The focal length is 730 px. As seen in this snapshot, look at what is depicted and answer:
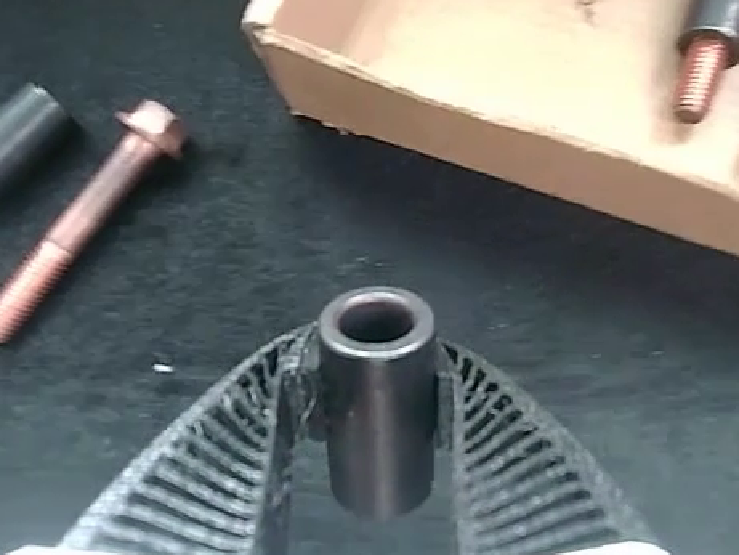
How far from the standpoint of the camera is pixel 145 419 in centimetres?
18.5

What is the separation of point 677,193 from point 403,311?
0.076m

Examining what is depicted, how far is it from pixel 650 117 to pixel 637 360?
2.45 inches

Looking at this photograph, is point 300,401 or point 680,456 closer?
point 300,401

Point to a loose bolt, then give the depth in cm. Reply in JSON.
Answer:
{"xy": [79, 226], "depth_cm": 19.1}

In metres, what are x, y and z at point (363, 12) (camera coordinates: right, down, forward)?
(-0.002, -0.076, 0.205)

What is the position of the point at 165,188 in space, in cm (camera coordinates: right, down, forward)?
(-5.6, -2.5, 20.2)

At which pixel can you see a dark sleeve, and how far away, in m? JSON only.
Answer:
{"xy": [377, 403], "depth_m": 0.110}

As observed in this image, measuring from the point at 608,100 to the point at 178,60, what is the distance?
0.402ft

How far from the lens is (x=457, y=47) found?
19.8 centimetres

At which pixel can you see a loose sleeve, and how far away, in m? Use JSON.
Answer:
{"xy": [4, 141], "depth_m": 0.193}

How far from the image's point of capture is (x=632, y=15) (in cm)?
19.3

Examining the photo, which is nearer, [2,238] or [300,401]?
[300,401]

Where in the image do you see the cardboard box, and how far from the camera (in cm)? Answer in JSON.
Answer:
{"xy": [526, 141], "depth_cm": 15.9}

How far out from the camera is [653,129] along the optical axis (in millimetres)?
184

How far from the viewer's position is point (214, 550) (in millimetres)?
86

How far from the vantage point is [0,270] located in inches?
7.91

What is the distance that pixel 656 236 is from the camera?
0.181 meters

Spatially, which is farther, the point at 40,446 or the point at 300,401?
the point at 40,446

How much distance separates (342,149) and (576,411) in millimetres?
91

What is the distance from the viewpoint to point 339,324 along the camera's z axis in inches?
4.62
